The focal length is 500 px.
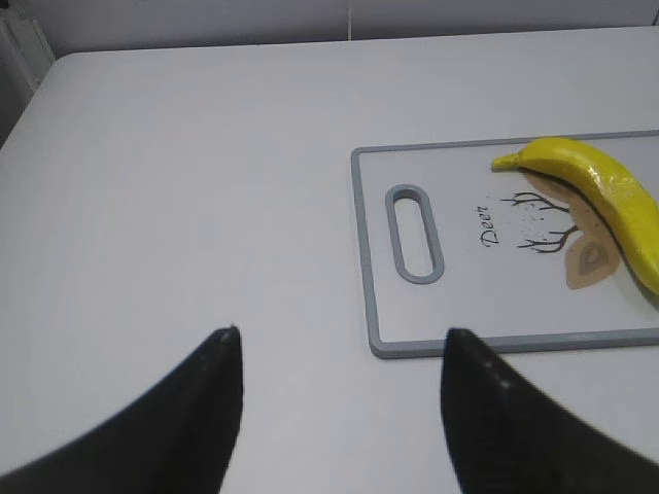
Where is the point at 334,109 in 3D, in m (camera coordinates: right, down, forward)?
(0.002, -0.140, 0.576)

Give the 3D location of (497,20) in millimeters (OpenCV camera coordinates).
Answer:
(216, -278, 666)

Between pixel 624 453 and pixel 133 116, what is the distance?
610mm

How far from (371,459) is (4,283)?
0.34m

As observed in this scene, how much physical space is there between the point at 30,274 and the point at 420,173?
0.36m

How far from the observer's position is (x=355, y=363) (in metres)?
0.37

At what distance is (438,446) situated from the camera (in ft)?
1.08

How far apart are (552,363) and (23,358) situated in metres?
0.39

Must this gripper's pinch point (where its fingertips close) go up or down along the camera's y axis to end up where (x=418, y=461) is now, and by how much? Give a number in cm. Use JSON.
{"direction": "down", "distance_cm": 11.4}

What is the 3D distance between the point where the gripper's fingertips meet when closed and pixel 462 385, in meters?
0.03

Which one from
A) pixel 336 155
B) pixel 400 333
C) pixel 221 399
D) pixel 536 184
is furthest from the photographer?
pixel 336 155

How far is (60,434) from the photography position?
0.35 metres

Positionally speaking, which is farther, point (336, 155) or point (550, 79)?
point (550, 79)

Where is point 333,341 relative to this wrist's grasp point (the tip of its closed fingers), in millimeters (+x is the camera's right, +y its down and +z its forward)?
(-2, 50, 264)

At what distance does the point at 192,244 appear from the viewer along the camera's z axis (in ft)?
1.50

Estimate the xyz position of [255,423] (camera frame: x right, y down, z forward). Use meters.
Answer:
(-0.052, 0.130, 0.347)

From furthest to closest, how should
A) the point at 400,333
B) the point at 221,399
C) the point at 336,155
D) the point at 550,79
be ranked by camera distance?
1. the point at 550,79
2. the point at 336,155
3. the point at 400,333
4. the point at 221,399

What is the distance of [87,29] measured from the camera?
688 mm

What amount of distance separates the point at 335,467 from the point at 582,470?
0.29m

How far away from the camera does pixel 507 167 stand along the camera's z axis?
0.48 meters

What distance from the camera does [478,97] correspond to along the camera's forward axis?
0.57 m

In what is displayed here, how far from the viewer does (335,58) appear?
0.65 metres

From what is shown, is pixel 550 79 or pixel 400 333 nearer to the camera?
pixel 400 333

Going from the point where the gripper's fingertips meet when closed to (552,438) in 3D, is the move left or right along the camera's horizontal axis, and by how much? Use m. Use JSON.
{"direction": "right", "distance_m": 0.030}

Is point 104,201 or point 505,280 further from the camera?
point 104,201

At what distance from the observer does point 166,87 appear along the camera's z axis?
0.63 m

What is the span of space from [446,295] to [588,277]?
114 mm
